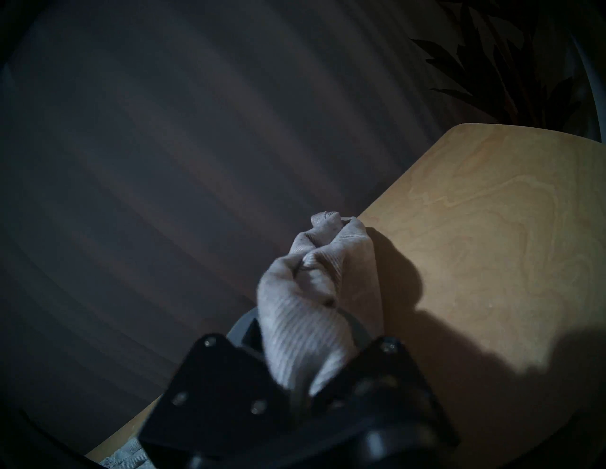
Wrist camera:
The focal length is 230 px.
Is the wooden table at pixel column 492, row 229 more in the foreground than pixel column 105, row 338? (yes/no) yes
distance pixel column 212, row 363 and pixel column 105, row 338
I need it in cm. It's about 114.6 centimetres.
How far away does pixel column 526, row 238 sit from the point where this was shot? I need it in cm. Roughly 13.3 centimetres from the viewpoint.
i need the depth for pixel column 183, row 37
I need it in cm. About 53.3 centimetres from the camera.
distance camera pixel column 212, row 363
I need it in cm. 7.0 centimetres, roughly.
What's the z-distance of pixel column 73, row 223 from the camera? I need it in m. That's 0.644 metres.
